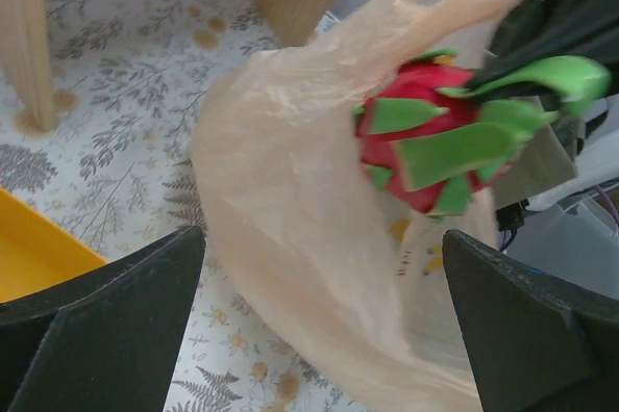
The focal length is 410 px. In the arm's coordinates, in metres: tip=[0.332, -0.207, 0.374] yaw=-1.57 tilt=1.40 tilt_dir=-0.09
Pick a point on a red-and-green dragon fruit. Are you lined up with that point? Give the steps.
Red-and-green dragon fruit: at (436, 147)
Where the gripper would land if lowered straight down: (162, 346)
Offset right in the image: about 0.052 m
Offset up in the image: about 0.051 m
Image right, in the arm's axes = (cos(yaw), sin(yaw)) = (cos(-1.57), sin(-1.57)) = (0.001, -1.000)
Image up, in the arm's axes = (-sin(yaw), cos(yaw)) = (1.000, 0.001)
Move = offset right * image right + offset up * image up = 0.052 * (0.001, -1.000) + 0.051 * (1.000, 0.001) = (0.051, -0.052) m
New position = tip + move = (0.332, -0.207) + (0.051, -0.052) = (0.383, -0.259) m
Length of the move = sqrt(0.051^2 + (-0.052)^2) = 0.073 m
Lined up (within 0.02 m)? 0.073 >= 0.02, so no
